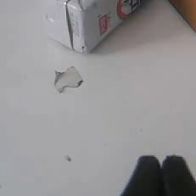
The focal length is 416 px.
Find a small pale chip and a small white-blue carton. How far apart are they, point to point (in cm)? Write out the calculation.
Small pale chip: pixel (68, 79), depth ≈ 30.9 cm
Small white-blue carton: pixel (100, 5), depth ≈ 30.9 cm
Gap across the image ≈ 6.0 cm
Depth gap = 30.9 - 30.9 = 0.0 cm
Straight-line distance = sqrt(gap across the image^2 + depth gap^2) = sqrt(6.0^2 + 0.0^2) = 6.0 cm
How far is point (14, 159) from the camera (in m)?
0.258
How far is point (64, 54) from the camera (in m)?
0.328
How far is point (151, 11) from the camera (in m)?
0.377
